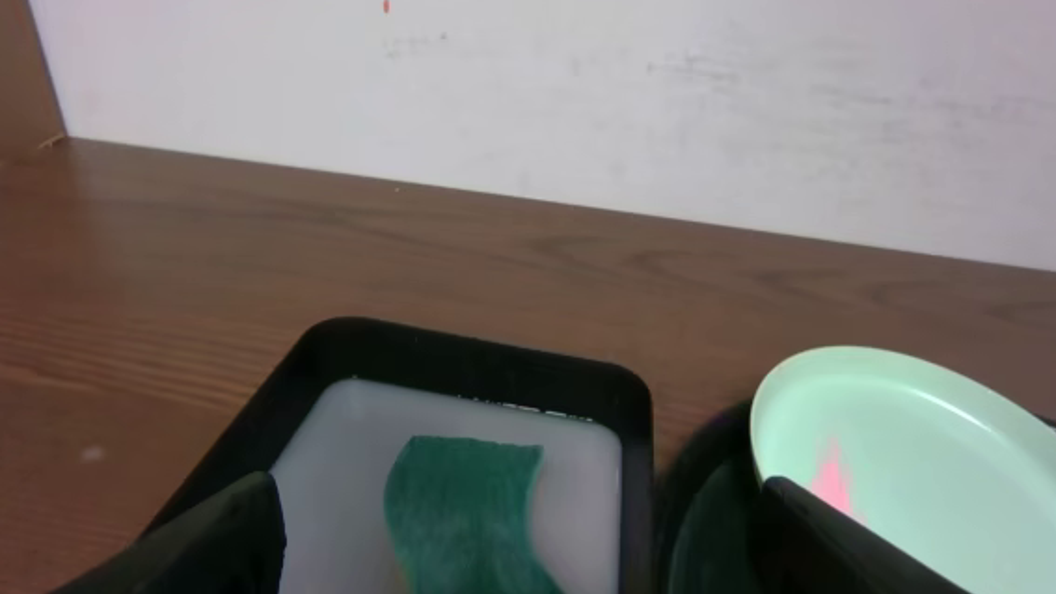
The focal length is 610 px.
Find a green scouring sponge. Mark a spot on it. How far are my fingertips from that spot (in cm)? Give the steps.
Where the fingertips would meet: at (513, 507), depth ≈ 9.5 cm
Green scouring sponge: at (462, 479), depth ≈ 26.5 cm
Forward = object depth - fingertip depth = 26.5 - 9.5 = 17.0 cm
Right of the fingertips ≈ -2.4 cm
Down from the fingertips ≈ 4.8 cm
Total distance = sqrt(forward^2 + right^2 + down^2) = sqrt(17.0^2 + (-2.4)^2 + 4.8^2) = 17.8 cm
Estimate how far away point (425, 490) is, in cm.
25.9
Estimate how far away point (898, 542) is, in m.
0.285
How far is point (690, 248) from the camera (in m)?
0.554
